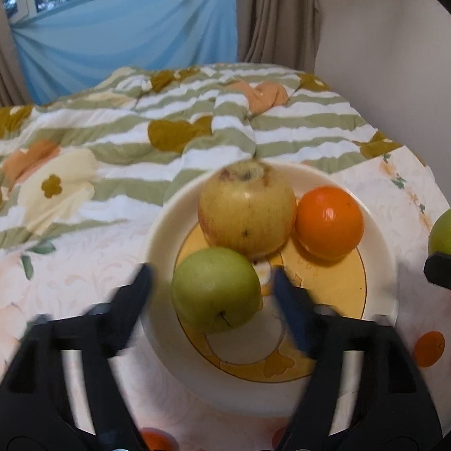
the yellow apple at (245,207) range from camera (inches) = 4.9
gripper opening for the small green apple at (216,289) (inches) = 1.8
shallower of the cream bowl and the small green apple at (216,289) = small green apple
